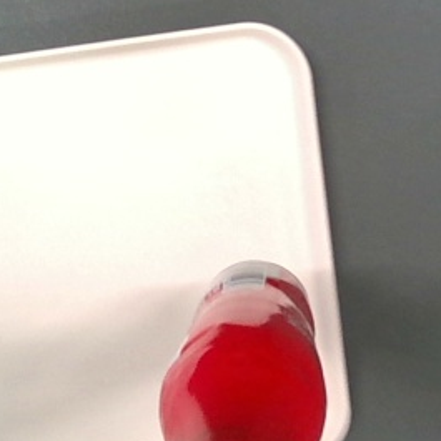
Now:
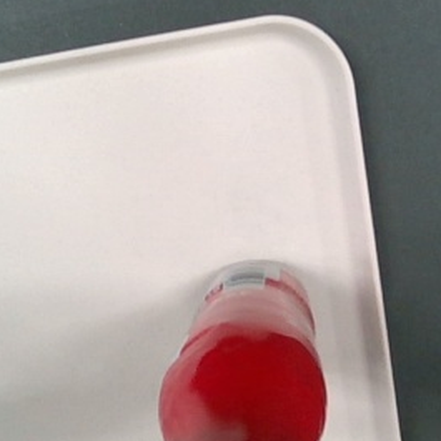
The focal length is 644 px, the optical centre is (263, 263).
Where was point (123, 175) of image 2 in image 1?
[129, 146]
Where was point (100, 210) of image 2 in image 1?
[109, 173]
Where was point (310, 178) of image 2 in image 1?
[276, 154]
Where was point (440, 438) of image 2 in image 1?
[377, 372]
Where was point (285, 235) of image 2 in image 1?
[255, 199]
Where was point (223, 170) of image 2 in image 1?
[208, 145]
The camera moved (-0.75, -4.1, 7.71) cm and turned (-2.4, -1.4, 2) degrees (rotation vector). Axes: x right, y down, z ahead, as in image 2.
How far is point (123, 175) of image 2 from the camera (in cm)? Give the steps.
In image 1: (129, 146)
Lens distortion: small
With the camera's turn undone = (129, 146) rotated by (2.4, 1.4, -2) degrees = (140, 123)
Shift in y = 123 − 175 = -52 px
Pixels from centre = 123 − 263 = -140 px
Depth = (focal length × move down − pixels from centre × move ahead) / shift = (644 × (-4.1) − (-140) × 7.71) / (-52) = (-2640.4 − (-1079.4)) / (-52) = -1561 / (-52) = 30.0 cm
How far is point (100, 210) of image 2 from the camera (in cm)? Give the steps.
In image 1: (109, 173)
Lens distortion: small
With the camera's turn undone = (109, 173) rotated by (2.4, 1.4, -2) degrees = (121, 151)
Shift in y = 151 − 210 = -59 px
Pixels from centre = 151 − 263 = -112 px
Depth = (focal length × move down − pixels from centre × move ahead) / shift = (644 × (-4.1) − (-112) × 7.71) / (-59) = (-2640.4 − (-863.52)) / (-59) = -1776.88 / (-59) = 30.1 cm
